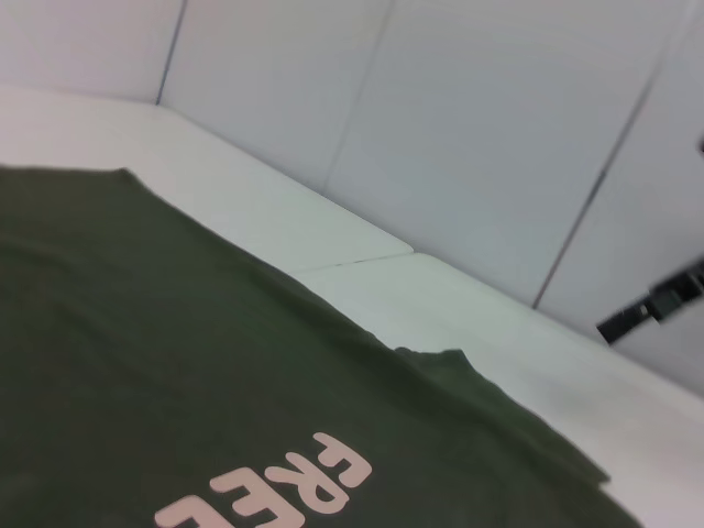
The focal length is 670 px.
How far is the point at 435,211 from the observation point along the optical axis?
37.82 inches

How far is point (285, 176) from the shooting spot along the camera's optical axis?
1081mm

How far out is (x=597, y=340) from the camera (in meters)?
0.86

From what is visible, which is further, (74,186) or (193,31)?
(193,31)

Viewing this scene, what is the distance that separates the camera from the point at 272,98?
108.4cm

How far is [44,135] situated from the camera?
2.716ft

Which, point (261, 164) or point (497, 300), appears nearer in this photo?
point (497, 300)

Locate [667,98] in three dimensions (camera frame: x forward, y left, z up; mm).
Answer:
(792, -377, 199)

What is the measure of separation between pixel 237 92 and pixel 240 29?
0.10 m

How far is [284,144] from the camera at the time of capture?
1.08 metres

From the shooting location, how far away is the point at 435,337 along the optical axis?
27.20 inches

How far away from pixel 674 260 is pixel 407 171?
37.1 cm

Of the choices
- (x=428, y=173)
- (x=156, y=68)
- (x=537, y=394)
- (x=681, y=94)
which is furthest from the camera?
(x=156, y=68)

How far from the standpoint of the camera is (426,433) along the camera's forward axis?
500 mm

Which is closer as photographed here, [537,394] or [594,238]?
[537,394]

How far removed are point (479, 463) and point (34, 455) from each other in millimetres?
292

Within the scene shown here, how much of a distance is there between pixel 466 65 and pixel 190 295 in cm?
53.8

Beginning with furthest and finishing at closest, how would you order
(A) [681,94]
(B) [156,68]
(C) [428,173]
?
(B) [156,68]
(C) [428,173]
(A) [681,94]

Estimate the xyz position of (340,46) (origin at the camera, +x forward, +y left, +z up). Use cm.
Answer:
(101.1, 0.6, 33.3)

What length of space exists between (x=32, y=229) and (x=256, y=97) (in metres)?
0.58

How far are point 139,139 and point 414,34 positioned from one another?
418 millimetres

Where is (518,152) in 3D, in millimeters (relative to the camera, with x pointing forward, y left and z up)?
(889, -230, 153)

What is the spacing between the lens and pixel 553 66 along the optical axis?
2.802 feet
